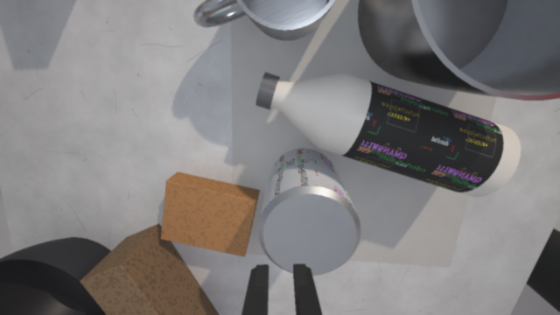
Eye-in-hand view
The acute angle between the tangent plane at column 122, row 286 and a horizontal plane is 0°.
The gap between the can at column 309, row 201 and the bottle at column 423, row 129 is 10mm.
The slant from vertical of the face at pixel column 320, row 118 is 61°.
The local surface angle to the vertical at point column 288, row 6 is 90°.
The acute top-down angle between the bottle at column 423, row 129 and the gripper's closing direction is 18°.
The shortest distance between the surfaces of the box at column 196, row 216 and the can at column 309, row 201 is 13mm.
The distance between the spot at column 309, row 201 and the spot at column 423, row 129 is 109mm.
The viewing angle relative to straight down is 17°.
